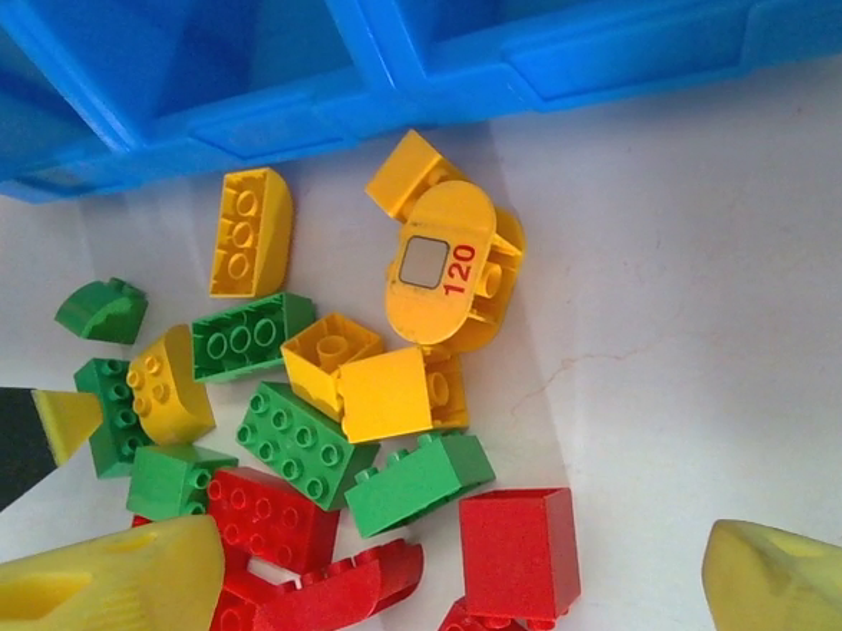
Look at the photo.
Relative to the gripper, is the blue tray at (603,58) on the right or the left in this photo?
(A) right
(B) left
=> A
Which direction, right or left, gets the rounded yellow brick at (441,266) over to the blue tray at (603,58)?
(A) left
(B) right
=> B
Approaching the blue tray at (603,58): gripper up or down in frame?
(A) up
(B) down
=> A
